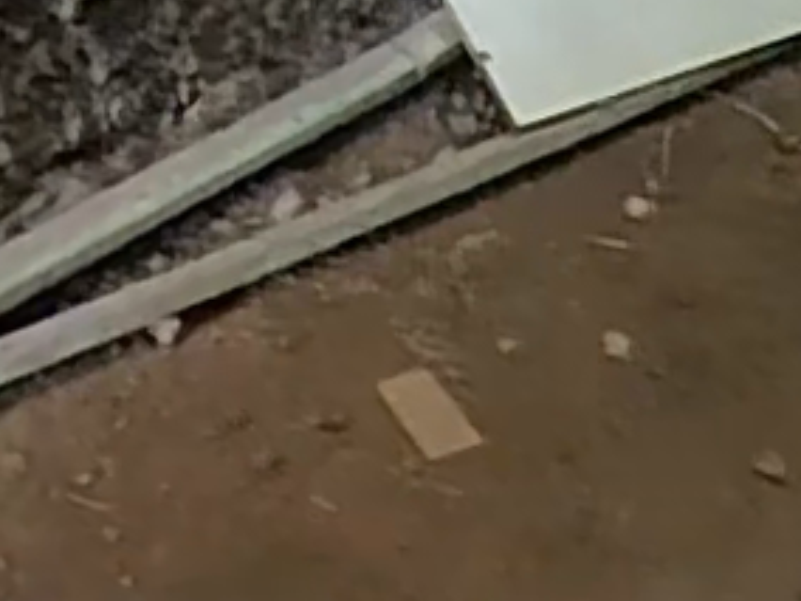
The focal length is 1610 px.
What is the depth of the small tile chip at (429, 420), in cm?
95.6
